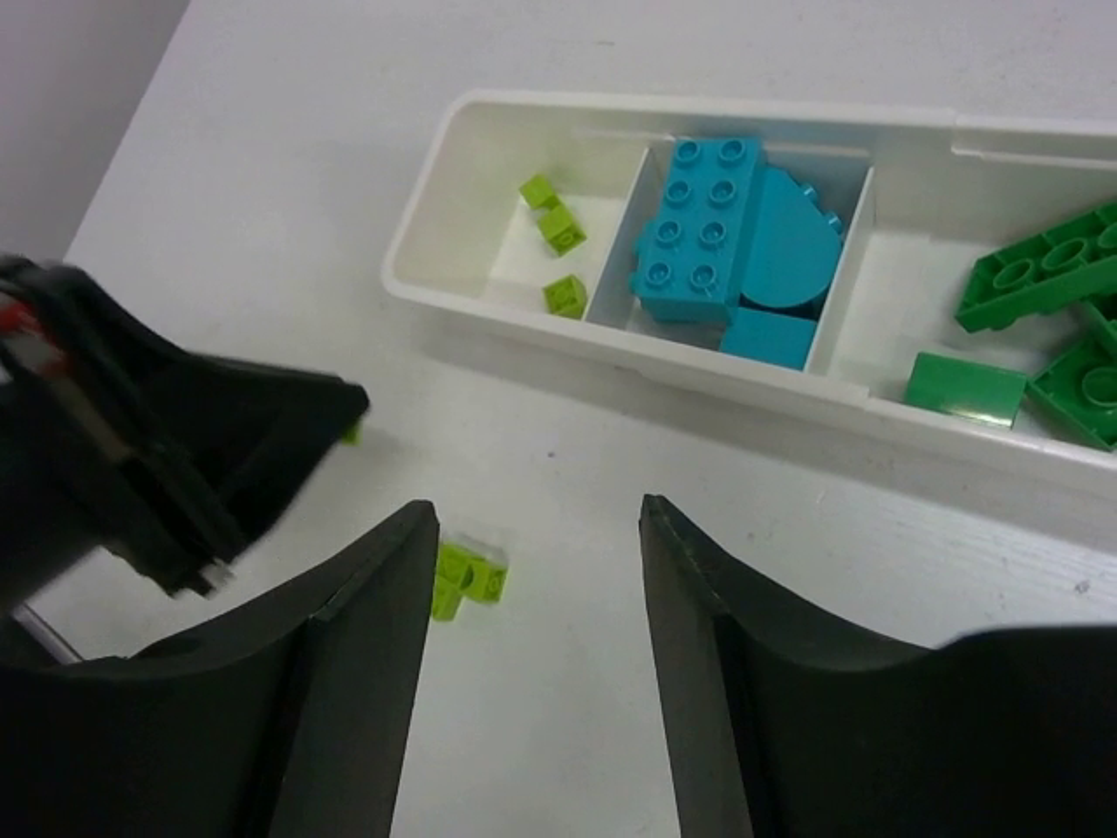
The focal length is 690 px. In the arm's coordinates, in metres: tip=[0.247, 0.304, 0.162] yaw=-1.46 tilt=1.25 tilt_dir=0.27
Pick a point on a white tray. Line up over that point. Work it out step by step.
White tray: pixel (932, 191)
Going straight down, the gripper lands at: (698, 579)
Offset right in the picture ≈ 0.101 m
Offset up in the picture ≈ 0.124 m
Picture right, in the arm's axes = (cos(yaw), sin(yaw)) = (cos(-1.46), sin(-1.46)) = (0.111, -0.994)
Picture up, in the arm's axes = (-sin(yaw), cos(yaw)) = (0.994, 0.111)
Move = offset right × picture right + offset up × picture up = 0.101 × (0.111, -0.994) + 0.124 × (0.994, 0.111) = (0.134, -0.087) m
Target = tip + move = (0.247, 0.304) + (0.134, -0.087) = (0.381, 0.217) m
Length of the move = √(0.134² + (-0.087)²) = 0.160 m
Lined up already (within 0.02 m)? 0.160 ≥ 0.02, so no
